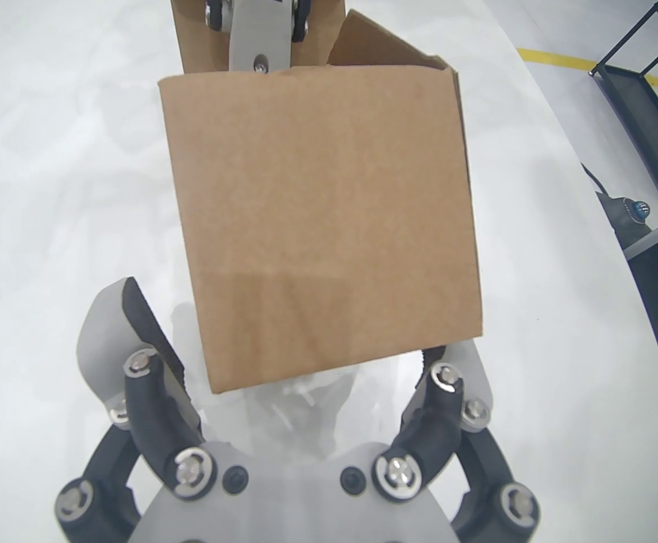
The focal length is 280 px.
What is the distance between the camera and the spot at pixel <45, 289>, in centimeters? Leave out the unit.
13.2

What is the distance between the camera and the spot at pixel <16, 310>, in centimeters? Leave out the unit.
12.4

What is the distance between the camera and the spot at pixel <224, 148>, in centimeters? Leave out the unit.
7.0

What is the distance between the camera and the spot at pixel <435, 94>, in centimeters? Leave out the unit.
8.2

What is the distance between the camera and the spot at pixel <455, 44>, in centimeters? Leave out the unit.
30.7

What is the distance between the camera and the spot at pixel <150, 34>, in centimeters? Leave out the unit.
21.4

